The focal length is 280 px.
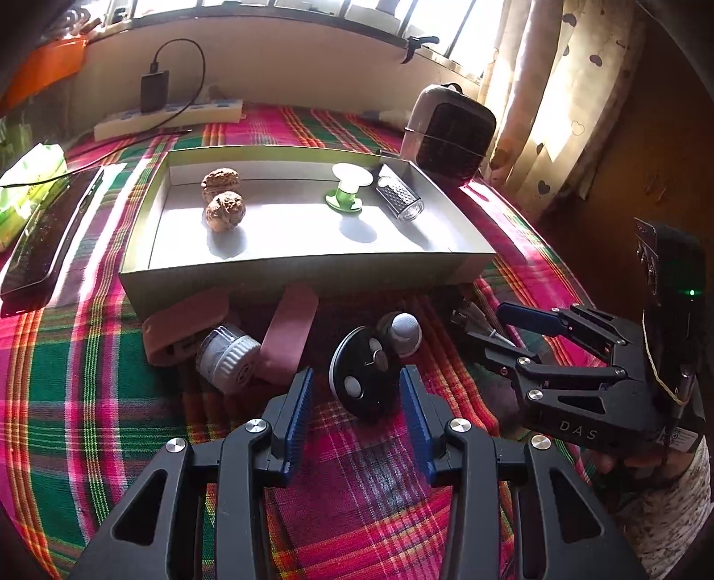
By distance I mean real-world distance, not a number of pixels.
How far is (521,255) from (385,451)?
0.962 ft

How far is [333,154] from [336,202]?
52 mm

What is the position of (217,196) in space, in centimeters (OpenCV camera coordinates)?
(-9.5, -7.3, 16.0)

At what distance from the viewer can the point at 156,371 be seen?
0.341 feet

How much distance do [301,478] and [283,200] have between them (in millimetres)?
196

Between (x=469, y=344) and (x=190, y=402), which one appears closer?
(x=190, y=402)

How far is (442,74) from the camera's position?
0.461 meters

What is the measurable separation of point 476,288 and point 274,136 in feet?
1.013

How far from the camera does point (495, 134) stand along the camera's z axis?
43.4cm

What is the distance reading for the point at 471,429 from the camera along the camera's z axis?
0.242 ft

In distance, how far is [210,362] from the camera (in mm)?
94

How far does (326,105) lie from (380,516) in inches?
24.95

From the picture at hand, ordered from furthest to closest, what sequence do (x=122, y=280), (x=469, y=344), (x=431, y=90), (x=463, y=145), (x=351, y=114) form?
1. (x=351, y=114)
2. (x=463, y=145)
3. (x=431, y=90)
4. (x=469, y=344)
5. (x=122, y=280)

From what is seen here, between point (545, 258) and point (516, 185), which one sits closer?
point (545, 258)

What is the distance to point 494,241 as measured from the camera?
289 mm

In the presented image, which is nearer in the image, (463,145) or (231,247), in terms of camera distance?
(231,247)

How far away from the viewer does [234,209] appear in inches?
6.15

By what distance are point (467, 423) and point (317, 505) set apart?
0.072 meters

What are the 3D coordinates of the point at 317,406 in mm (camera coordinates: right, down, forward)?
(-18, 48, 121)

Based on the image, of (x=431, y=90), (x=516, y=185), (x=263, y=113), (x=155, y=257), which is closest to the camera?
(x=155, y=257)

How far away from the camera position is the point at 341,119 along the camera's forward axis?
452 millimetres

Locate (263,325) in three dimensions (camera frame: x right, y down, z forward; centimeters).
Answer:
(-4.9, 1.1, 13.9)

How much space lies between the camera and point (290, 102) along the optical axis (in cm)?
43.4
